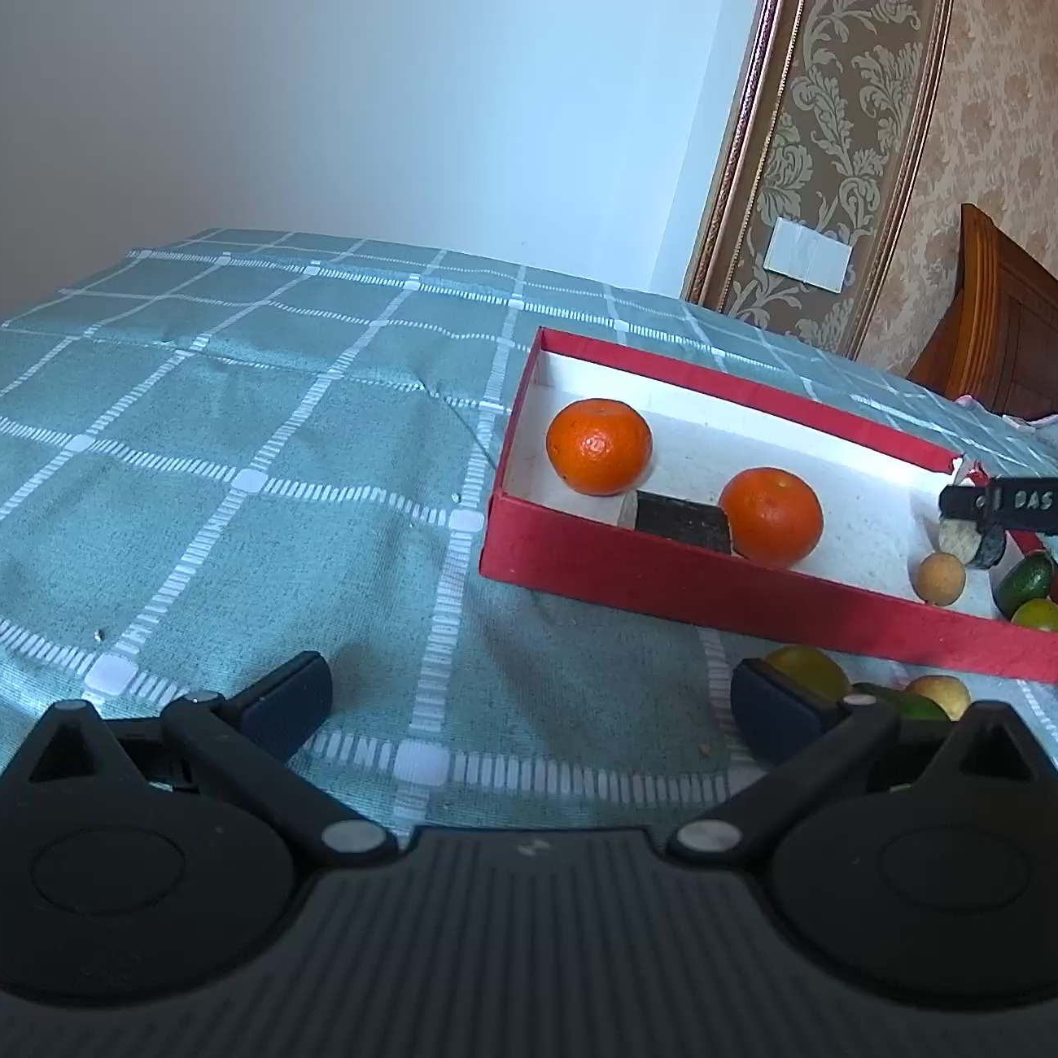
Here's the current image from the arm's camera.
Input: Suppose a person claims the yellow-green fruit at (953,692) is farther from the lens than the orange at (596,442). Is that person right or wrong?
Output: wrong
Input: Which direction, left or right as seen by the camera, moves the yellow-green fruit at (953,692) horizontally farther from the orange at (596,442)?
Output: right
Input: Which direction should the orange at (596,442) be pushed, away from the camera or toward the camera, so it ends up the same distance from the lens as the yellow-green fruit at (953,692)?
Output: toward the camera
